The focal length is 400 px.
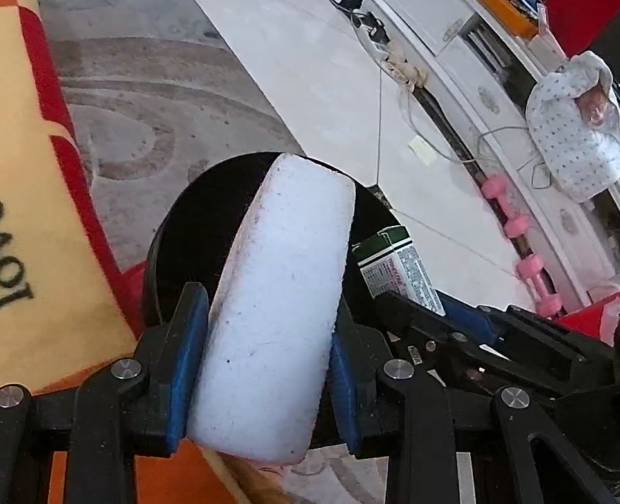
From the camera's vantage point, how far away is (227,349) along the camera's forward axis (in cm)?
9.5

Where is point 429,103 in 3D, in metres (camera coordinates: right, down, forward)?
(0.488, -0.570, 1.444)

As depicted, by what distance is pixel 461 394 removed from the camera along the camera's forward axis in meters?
0.08

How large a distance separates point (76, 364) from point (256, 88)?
3.271 feet

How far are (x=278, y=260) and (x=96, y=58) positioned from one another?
37.85 inches

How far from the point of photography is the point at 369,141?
1.16 meters

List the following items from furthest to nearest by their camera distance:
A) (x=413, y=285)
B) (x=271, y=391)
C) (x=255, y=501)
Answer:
(x=255, y=501)
(x=413, y=285)
(x=271, y=391)

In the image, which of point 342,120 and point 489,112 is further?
point 489,112

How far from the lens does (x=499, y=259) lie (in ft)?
4.19

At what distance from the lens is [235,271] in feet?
0.35

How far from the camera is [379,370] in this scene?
3.33 inches

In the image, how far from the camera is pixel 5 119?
0.17 metres

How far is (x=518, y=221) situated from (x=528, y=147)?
267mm

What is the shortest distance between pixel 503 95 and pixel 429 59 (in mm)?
335

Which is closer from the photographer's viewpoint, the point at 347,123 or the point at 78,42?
the point at 78,42

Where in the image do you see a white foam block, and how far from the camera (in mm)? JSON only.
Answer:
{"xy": [277, 315], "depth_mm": 103}

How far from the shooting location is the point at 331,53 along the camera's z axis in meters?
1.30

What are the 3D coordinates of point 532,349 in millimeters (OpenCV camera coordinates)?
(117, 53, 180)
